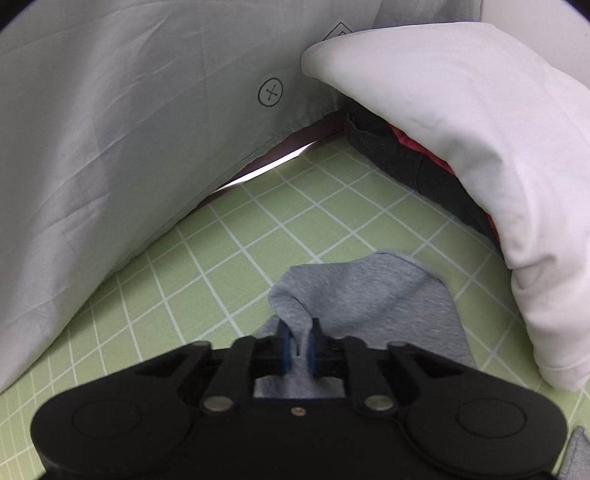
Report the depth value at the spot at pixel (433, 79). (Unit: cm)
13.0 cm.
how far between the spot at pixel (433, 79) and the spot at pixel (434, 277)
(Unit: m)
0.128 m.
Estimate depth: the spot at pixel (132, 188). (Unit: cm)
15.2 cm.
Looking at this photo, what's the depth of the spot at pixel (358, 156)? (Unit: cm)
27.3 cm.
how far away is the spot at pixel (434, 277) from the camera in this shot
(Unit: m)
0.164 m.
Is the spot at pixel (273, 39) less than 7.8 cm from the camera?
No.
